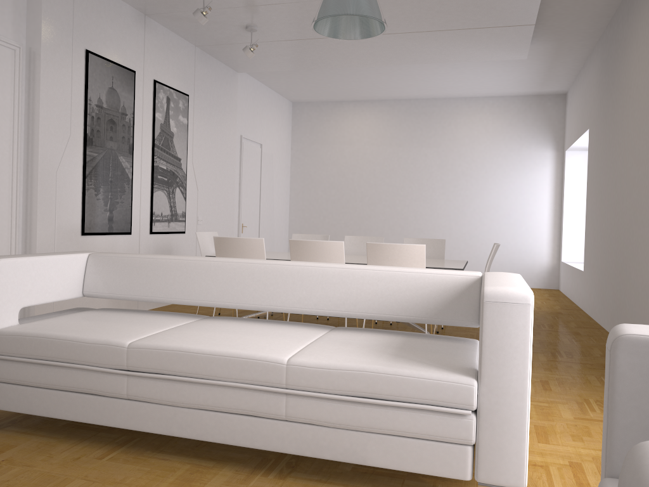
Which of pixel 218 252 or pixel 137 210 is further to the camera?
pixel 137 210

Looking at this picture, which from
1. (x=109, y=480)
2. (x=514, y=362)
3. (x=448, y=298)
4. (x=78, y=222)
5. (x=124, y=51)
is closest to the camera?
(x=514, y=362)

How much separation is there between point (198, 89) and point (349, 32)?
4320 millimetres

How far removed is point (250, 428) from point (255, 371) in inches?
9.7

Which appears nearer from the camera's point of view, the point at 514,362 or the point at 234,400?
the point at 514,362

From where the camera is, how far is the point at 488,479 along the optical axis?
2.07 meters

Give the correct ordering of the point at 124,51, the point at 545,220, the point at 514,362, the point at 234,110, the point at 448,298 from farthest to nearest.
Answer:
the point at 545,220
the point at 234,110
the point at 124,51
the point at 448,298
the point at 514,362

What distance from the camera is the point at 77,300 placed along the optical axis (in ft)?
17.6

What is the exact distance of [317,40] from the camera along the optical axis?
6.95 meters

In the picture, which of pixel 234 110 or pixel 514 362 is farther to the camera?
pixel 234 110

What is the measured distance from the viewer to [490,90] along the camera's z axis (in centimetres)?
994

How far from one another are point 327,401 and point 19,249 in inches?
149

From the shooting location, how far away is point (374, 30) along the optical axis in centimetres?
351

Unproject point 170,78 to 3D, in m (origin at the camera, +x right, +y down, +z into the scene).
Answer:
(-1.86, -1.85, 6.79)

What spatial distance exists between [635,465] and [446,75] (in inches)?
355

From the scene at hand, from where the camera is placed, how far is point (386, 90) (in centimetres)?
1017

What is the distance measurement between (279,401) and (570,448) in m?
1.52

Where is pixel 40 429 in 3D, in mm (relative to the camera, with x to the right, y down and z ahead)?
(-1413, 985, 2799)

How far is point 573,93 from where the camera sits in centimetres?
911

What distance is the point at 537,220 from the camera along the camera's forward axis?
10195 mm

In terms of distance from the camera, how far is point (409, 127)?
35.5ft

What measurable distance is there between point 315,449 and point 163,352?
0.77 m

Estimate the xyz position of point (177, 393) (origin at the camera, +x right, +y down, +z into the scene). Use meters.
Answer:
(-0.64, 0.70, 2.42)
